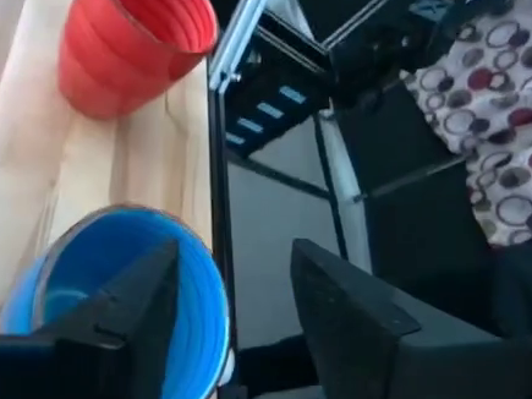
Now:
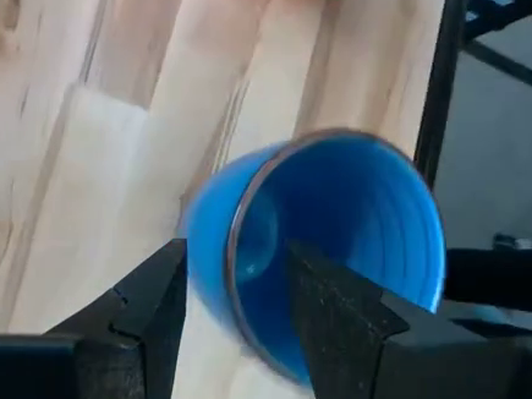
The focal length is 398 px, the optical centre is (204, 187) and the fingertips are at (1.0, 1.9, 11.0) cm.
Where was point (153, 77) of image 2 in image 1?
out of view
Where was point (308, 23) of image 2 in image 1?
[106, 144]
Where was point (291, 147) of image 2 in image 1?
[84, 222]
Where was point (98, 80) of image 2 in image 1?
out of view
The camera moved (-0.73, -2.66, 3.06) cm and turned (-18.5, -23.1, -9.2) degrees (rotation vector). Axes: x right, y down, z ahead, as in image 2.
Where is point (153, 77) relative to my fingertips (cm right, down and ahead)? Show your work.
In image 1: out of view, so can't triangulate
Depth ≈ 21.8 cm
Right of the camera = (x - centre x) · depth / focal length = (153 - 204) · 21.8 / 398 = -2.8 cm
Down from the camera = (y - centre y) · depth / focal length = (77 - 187) · 21.8 / 398 = -6.0 cm
Offset = (right, down, depth) - fingertips = (-2.8, -6.0, 21.8) - (1.0, 1.9, 11.0) = (-3.8, -7.9, 10.8) cm
Between the fingers? no
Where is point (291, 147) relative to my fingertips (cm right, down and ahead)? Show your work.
In image 1: (84, 222)
Lens distortion: small
Corrected for the turn = (84, 222) rotated by (18.5, 23.1, 9.2) degrees = (254, 85)
Disparity in y = 85 - 147 = -62 px
Pixels from centre = 85 - 187 = -102 px
Depth = (focal length · move down - pixels from centre · move ahead) / disparity = (398 · (-2.66) - (-102) · 3.06) / (-62) = (-1058.68 - (-312.12)) / (-62) = -746.56 / (-62) = 12.0 cm
Right of the camera = (x - centre x) · depth / focal length = (291 - 204) · 12.0 / 398 = 2.6 cm
Down from the camera = (y - centre y) · depth / focal length = (147 - 187) · 12.0 / 398 = -1.2 cm
Offset = (right, down, depth) - fingertips = (2.6, -1.2, 12.0) - (1.0, 1.9, 11.0) = (1.6, -3.1, 1.0) cm
Between the fingers? no
